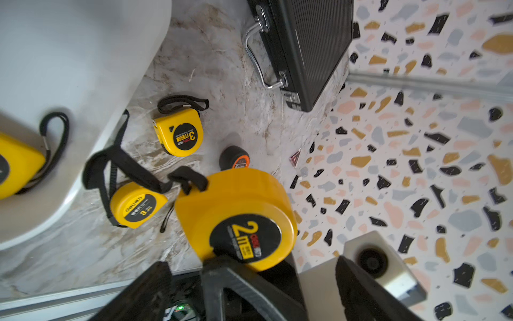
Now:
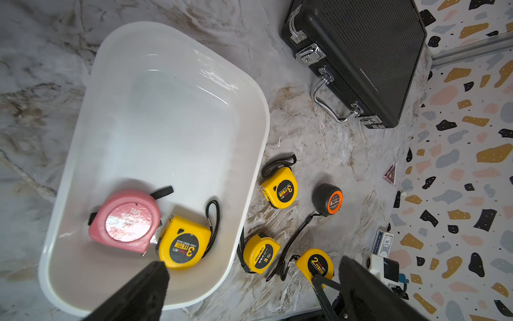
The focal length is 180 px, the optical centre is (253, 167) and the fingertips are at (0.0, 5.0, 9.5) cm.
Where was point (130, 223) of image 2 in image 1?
out of view
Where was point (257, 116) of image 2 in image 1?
[156, 9]
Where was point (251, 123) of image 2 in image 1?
[145, 16]
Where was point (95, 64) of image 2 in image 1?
out of view
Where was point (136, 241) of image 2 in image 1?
out of view
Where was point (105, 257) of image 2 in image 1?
out of view
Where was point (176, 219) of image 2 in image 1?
out of view
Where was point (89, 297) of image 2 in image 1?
out of view
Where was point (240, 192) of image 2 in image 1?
[105, 109]
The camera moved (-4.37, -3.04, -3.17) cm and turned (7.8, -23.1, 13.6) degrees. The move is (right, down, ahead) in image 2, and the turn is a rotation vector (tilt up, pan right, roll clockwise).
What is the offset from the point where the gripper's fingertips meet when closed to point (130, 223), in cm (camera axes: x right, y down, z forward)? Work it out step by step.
In image 1: out of view, so can't triangulate
Estimated depth ≈ 19.4 cm
Right of the camera ≈ -13.2 cm
Down from the camera ≈ 5.7 cm
Offset = (right, down, depth) − fingertips = (-13.2, 5.7, 19.4) − (0.0, 5.0, 9.5) = (-13.2, 0.7, 9.9) cm
Is that point where the fingertips would close? no
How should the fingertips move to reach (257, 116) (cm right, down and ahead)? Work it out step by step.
In image 1: (156, 9)
Lens distortion: small
With the camera's turn undone = (156, 9) rotated by (-7.8, 23.1, -13.6) degrees = (217, 78)
Shift in x = 217 − 257 = -40 px
Pixels from centre = 217 − 253 = -36 px
Depth = (focal length × move right − pixels from centre × move ahead) / shift = (180 × (-4.37) − (-36) × (-3.17)) / (-40) = (-786.6 − 114.12) / (-40) = -900.72 / (-40) = 22.5 cm
Right of the camera ≈ 0.5 cm
Down from the camera ≈ -5.9 cm
Offset = (right, down, depth) − fingertips = (0.5, -5.9, 22.5) − (0.0, 5.0, 9.5) = (0.5, -10.9, 13.0) cm
Is that point where the fingertips would close? no
